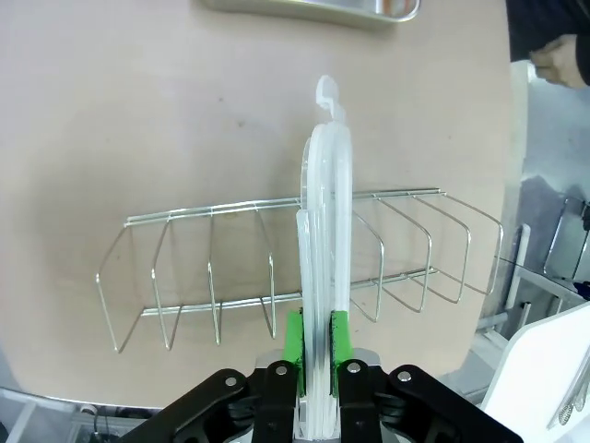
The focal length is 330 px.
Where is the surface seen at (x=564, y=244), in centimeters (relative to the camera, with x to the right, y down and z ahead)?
(171.9, 8.6, 163.8)

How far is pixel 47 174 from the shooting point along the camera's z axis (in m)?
0.239

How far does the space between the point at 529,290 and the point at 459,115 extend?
1.834 meters

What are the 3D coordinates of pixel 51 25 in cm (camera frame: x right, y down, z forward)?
(-22.2, -18.7, 20.2)

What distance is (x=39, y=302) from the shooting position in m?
0.263

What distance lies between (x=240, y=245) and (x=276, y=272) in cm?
4.2

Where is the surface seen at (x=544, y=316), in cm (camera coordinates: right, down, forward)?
(162.0, 55.6, 169.5)

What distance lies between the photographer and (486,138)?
0.320 meters

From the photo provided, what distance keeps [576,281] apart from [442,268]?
2161 mm

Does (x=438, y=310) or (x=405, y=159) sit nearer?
(x=405, y=159)

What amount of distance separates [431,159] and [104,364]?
40.0 cm

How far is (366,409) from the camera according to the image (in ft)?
0.268

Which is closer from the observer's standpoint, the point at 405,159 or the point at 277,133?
the point at 277,133

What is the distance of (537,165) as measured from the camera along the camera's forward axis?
1435 mm

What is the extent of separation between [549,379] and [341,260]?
69.7 centimetres

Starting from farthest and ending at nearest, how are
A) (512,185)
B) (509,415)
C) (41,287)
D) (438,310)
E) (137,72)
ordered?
(512,185)
(509,415)
(438,310)
(41,287)
(137,72)

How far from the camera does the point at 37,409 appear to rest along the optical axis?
109.5cm

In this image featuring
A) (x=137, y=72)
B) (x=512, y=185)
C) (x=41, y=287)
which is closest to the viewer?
(x=137, y=72)

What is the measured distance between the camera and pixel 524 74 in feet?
4.273

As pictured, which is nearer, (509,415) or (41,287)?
(41,287)

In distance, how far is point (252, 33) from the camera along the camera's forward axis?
9.74 inches

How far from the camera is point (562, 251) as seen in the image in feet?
5.417

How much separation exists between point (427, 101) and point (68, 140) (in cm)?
33.6
